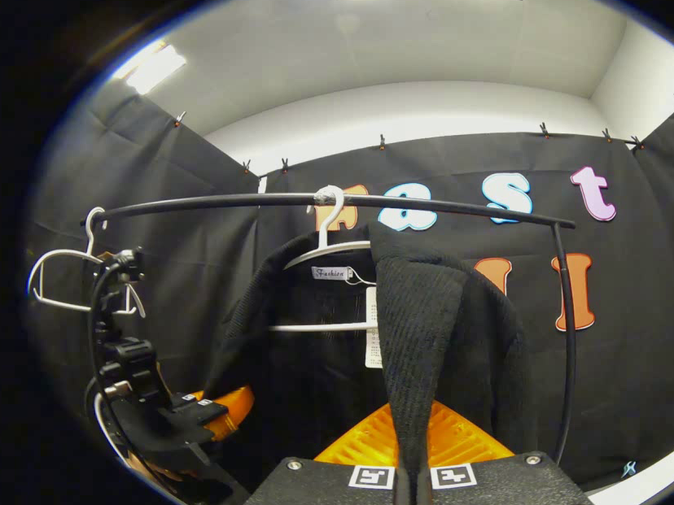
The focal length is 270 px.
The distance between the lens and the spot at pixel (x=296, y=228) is 128.3 cm.
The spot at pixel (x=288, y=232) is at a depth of 129.1 cm.
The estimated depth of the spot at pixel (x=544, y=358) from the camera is 59.3 cm.
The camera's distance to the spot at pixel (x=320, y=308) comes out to 31.7 cm.
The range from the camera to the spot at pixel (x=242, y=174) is 139.1 cm.
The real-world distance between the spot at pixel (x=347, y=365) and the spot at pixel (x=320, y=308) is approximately 8.6 cm.
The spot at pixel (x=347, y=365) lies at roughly 28.4 cm from the camera.
